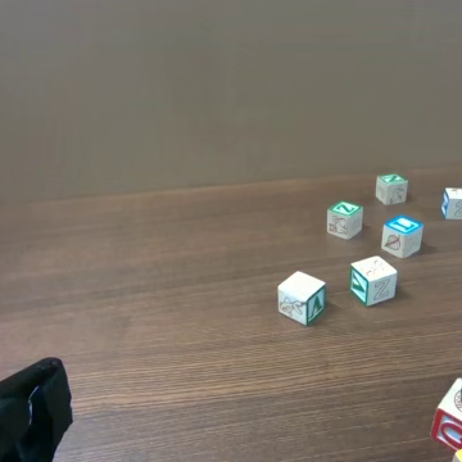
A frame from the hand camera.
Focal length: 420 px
Q: Need the left-right offset of the airplane cube @ (374,275) wrt the fingertips. Roughly is fine.
A: Right by 3 in
Q: From the tips of the fingers, how far forward along the approach axis is the airplane cube @ (374,275)? Roughly is fine.
A: 9 in
